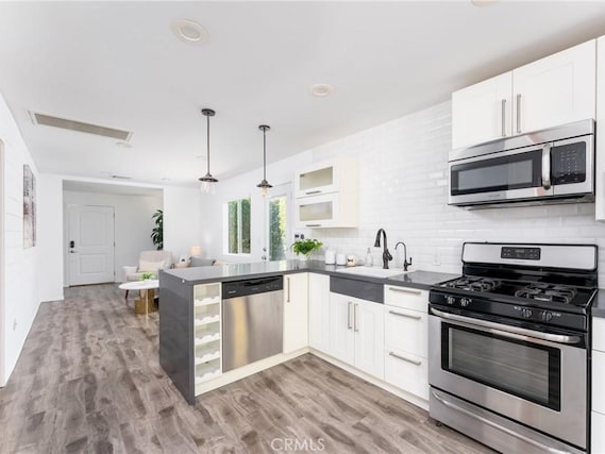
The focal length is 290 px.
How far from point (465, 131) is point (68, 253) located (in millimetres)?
8723

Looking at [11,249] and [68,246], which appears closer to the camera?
[11,249]

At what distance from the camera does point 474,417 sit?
5.75ft

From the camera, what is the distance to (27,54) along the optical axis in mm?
1975

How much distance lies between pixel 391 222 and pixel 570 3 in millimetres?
1965

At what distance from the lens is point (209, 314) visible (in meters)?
2.47

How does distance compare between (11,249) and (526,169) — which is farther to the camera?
(11,249)

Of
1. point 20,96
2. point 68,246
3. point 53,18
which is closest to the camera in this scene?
point 53,18

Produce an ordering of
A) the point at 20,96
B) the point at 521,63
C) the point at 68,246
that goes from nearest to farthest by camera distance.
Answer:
1. the point at 521,63
2. the point at 20,96
3. the point at 68,246

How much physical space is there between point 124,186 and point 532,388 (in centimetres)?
761

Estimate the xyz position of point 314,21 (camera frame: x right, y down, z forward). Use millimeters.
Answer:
(68, -1148, 1631)

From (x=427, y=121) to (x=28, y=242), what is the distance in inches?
199

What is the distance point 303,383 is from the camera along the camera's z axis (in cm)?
253

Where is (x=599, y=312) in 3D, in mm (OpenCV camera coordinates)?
(1431, 410, 1355)

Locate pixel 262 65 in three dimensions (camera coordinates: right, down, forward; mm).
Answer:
(-279, -1132, 2056)

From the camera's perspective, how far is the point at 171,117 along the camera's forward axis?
2.98m

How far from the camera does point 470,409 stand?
69.9 inches

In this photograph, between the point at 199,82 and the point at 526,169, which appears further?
the point at 199,82

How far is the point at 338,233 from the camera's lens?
3644mm

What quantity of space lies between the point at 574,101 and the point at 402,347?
194 centimetres

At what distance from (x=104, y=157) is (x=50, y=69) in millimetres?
2694

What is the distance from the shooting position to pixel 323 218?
340 centimetres

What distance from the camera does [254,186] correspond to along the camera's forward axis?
5308mm
